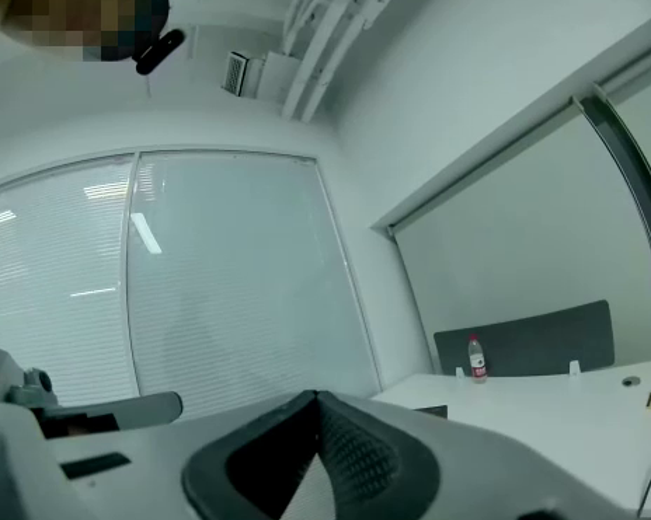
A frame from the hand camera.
| closer one (the red-capped bottle @ (477, 355), the point at (222, 110)) | the red-capped bottle @ (477, 355) |
| point-to-point distance the point at (314, 258)–the red-capped bottle @ (477, 355) | 0.95 m |
| the point at (314, 258) or the point at (188, 332) farther away | the point at (314, 258) |
